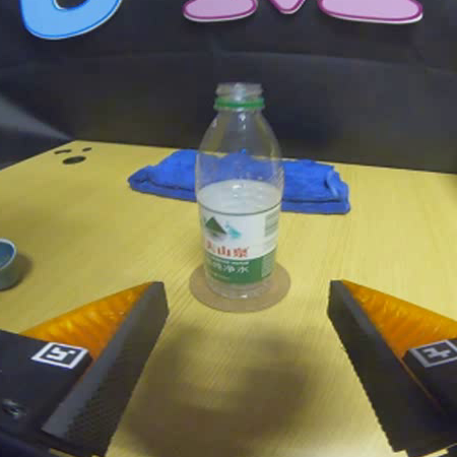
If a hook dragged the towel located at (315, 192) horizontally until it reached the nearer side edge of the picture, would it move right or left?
right

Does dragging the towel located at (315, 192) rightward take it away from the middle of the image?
yes

